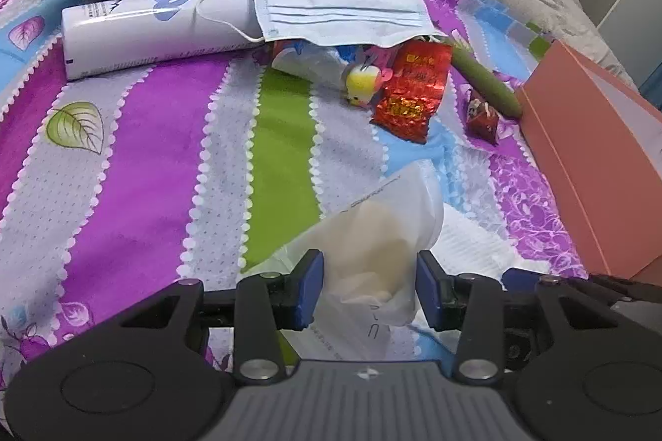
width of the red packet seen at x=413, y=93 in scene:
2.0 in
Euclidean distance the red packet seen at x=413, y=93 to the blue face mask seen at x=327, y=12:
4.4 in
the blue face mask distance to camera:
12.7 in
